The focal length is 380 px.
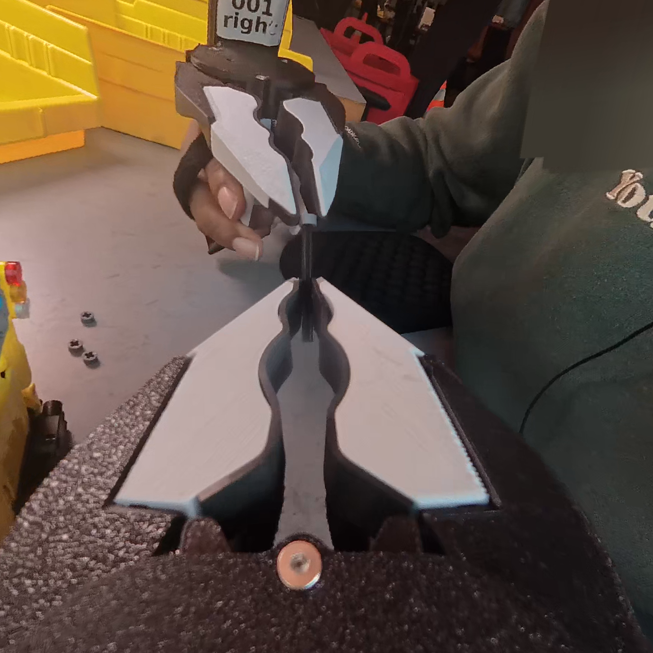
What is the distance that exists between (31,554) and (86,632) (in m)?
0.018

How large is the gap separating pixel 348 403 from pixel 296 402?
0.514 ft

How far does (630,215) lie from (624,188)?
18 mm

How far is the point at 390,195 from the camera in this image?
39.7cm

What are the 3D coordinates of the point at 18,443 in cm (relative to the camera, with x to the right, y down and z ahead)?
(-11.0, 4.1, 13.1)

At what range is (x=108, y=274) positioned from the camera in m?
0.262

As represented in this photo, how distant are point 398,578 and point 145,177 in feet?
1.364

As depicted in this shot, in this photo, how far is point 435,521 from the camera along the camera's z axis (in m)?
0.063

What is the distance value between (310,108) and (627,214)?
0.588 ft

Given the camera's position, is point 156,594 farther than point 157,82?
No

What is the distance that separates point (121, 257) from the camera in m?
0.279

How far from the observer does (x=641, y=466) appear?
17.8 cm

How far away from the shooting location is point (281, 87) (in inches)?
8.41

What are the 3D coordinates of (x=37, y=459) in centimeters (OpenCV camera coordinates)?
(-11.6, 5.3, 14.7)

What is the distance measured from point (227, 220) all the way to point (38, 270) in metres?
0.148

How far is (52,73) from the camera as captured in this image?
13.72 inches

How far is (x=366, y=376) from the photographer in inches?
3.58

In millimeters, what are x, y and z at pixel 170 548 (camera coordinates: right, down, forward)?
(-24, 34, 58)

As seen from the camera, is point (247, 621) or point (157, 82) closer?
point (247, 621)

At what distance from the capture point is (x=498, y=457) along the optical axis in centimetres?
7.4
